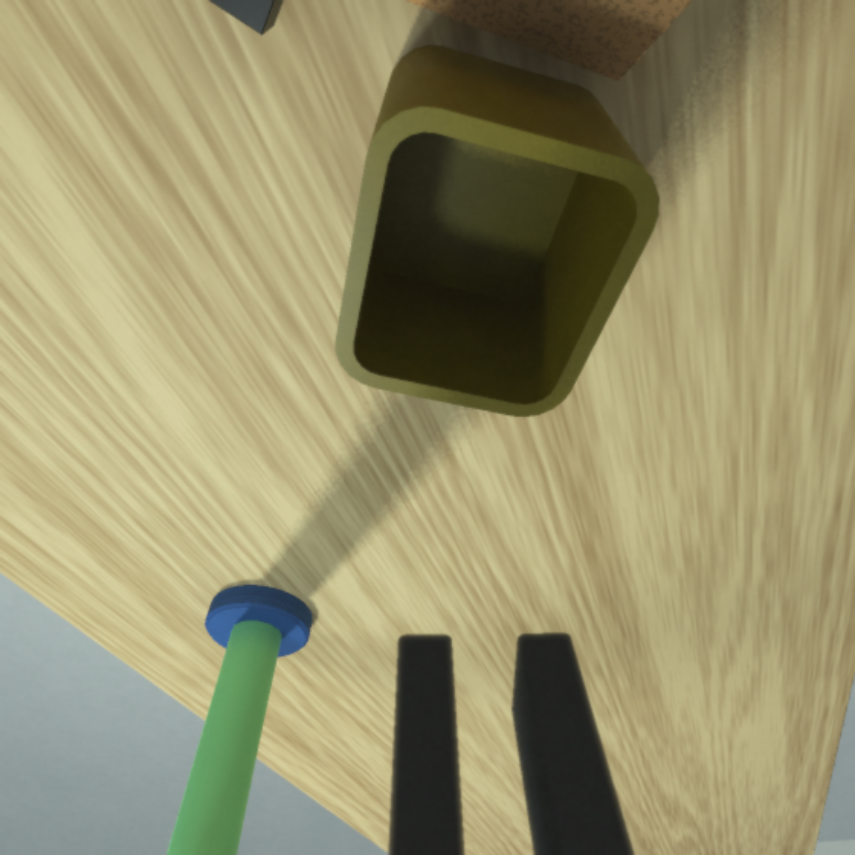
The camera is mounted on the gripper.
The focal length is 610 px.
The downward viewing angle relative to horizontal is 48 deg.
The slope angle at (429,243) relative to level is 0 deg.
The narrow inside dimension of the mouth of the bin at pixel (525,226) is 3.3in.
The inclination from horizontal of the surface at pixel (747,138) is 0 deg.
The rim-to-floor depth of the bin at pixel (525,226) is 3.4in.
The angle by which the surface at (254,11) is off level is 0 deg.
